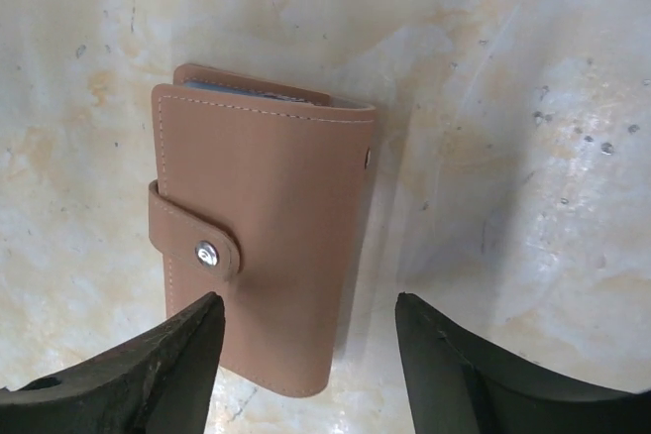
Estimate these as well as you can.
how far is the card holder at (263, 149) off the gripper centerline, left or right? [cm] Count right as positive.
-1.4
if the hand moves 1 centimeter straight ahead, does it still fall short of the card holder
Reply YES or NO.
YES
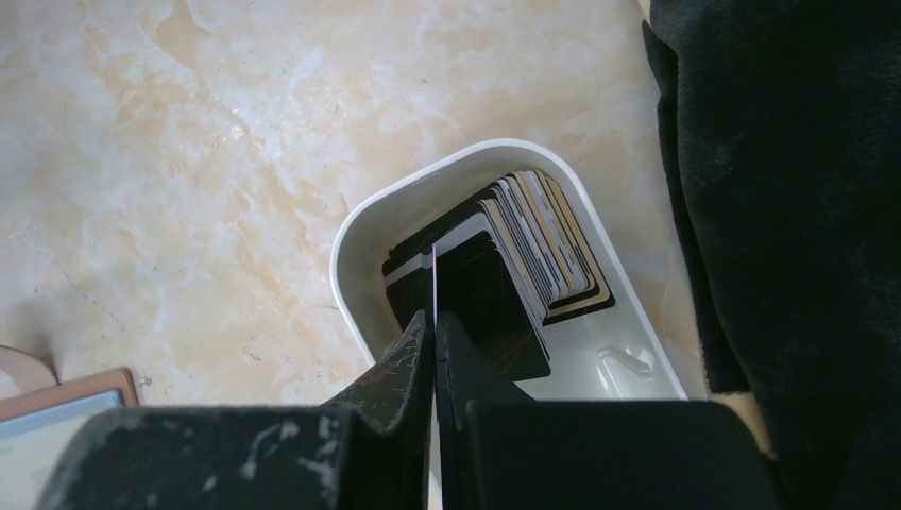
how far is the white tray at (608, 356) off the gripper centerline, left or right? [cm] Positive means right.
+8.9
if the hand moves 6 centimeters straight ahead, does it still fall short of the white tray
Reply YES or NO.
NO
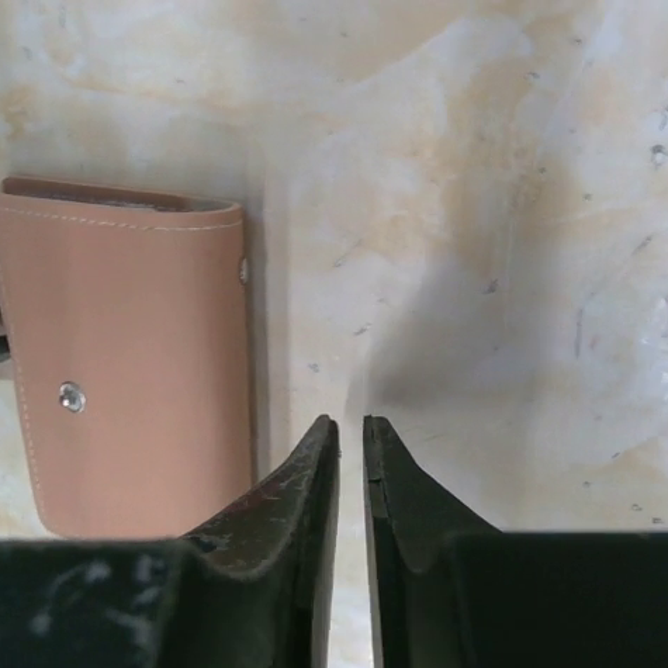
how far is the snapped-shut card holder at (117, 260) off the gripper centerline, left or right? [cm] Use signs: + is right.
-5.6
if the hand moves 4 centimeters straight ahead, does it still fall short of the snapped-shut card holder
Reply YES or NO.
NO
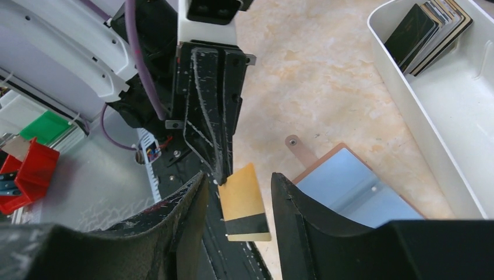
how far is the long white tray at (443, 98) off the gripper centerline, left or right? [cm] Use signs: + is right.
+25.8
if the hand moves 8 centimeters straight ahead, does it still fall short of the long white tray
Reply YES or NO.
YES
